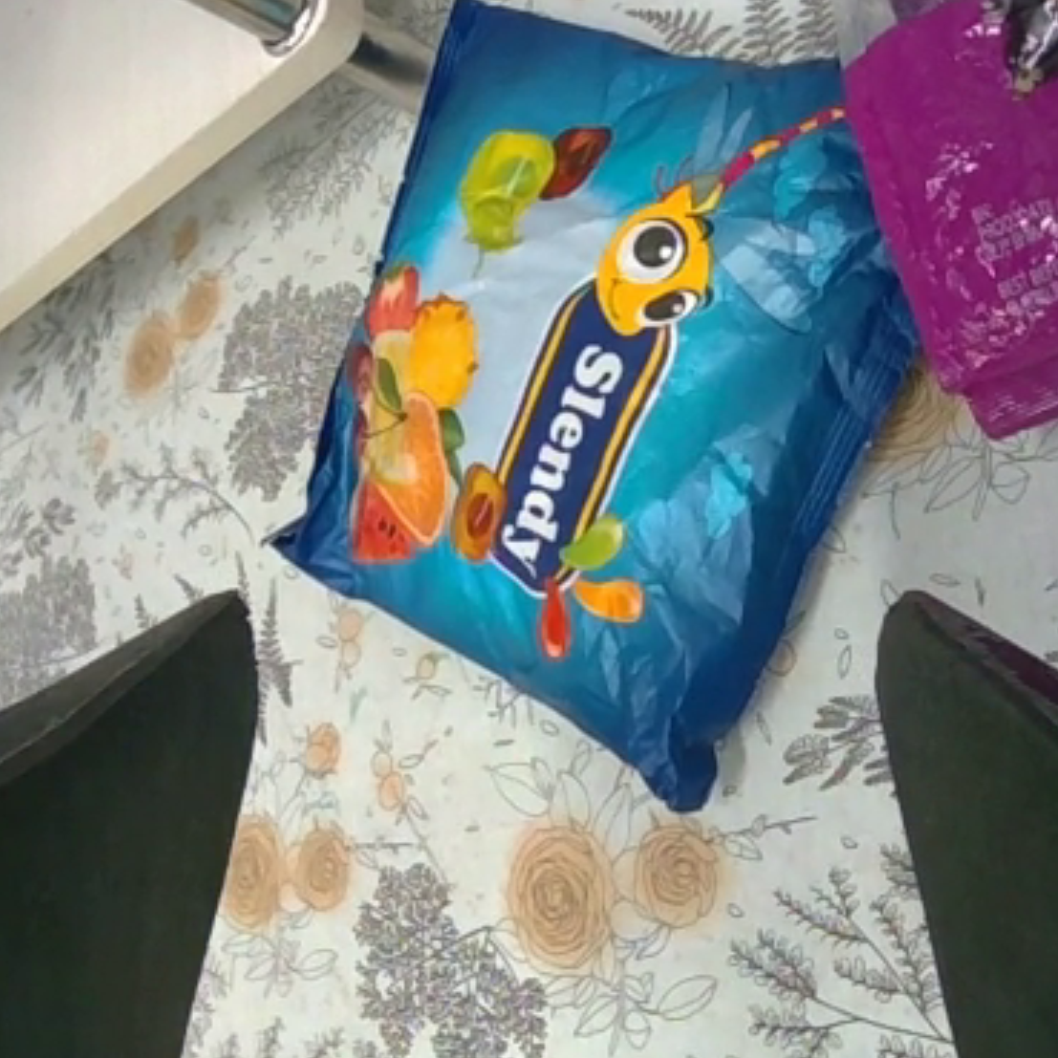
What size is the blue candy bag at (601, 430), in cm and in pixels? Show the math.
Physical size ≈ 18.1 cm
Edge pixels: (516, 685), (724, 62)
Apparent size = √((724 − 516)² + (685 − 62)²) = 657 px
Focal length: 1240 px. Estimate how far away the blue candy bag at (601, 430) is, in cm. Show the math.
Distance = focal length × physical size / apparent size = 1240 × 18.1 / 657 = 34.2 cm
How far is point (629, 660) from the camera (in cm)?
30.8
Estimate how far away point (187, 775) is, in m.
0.123
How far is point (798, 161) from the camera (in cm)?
31.1
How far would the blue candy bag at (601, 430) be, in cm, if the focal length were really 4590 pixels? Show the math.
Distance = focal length × physical size / apparent size = 4590 × 18.1 / 657 = 126.5 cm
